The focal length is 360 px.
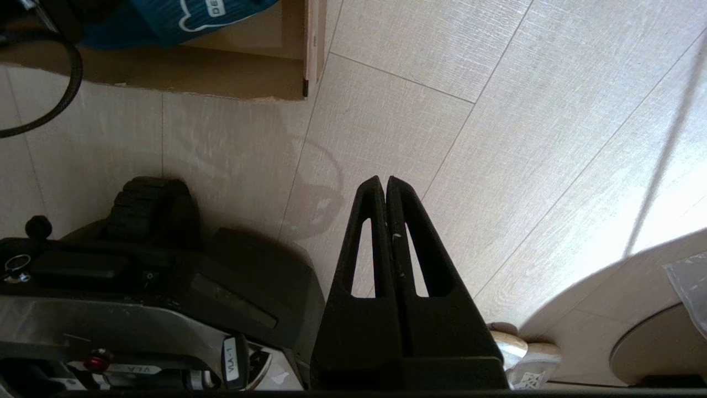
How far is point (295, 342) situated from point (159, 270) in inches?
7.08

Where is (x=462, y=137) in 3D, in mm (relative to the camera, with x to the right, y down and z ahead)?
(147, -87, 499)

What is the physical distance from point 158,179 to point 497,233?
1.742 ft

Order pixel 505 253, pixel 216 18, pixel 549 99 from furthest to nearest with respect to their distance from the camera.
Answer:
pixel 505 253 → pixel 549 99 → pixel 216 18

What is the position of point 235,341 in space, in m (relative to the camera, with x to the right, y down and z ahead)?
(-0.127, 0.148, 0.379)

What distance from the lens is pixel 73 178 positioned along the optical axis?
22.38 inches

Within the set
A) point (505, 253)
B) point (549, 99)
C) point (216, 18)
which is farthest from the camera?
point (505, 253)

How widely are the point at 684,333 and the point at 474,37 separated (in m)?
0.773

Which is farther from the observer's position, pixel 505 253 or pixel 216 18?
pixel 505 253

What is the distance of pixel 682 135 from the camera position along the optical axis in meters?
0.480

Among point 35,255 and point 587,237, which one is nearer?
point 35,255

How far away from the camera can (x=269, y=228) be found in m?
0.615

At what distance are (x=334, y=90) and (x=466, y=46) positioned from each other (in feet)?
0.554

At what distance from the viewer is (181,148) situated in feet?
1.731

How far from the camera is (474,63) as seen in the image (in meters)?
0.439

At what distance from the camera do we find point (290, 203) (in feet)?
1.907

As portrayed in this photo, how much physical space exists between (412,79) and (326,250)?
0.329 meters

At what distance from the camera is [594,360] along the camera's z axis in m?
0.813

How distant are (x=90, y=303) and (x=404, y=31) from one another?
1.455 ft

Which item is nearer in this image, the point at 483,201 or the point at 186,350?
the point at 186,350

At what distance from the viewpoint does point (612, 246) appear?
60.7cm

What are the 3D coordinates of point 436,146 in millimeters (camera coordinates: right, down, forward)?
(112, -77, 509)

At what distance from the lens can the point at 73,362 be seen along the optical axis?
45.0cm
